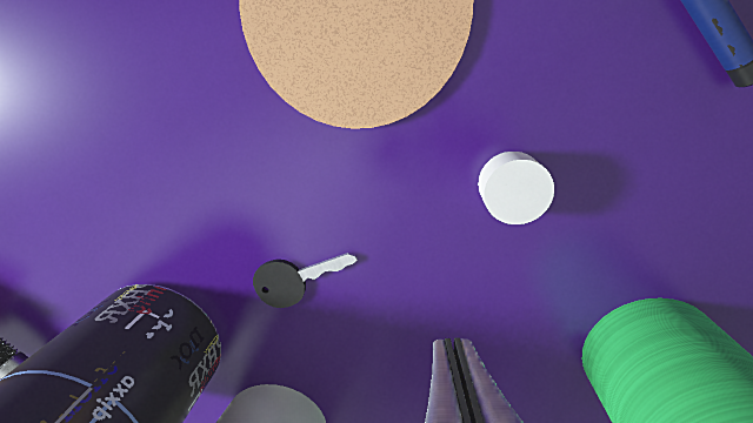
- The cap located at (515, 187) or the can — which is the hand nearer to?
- The cap.
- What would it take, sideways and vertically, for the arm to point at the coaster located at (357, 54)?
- 2.7 cm to the left / 6.4 cm up.
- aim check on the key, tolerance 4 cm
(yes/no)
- No.
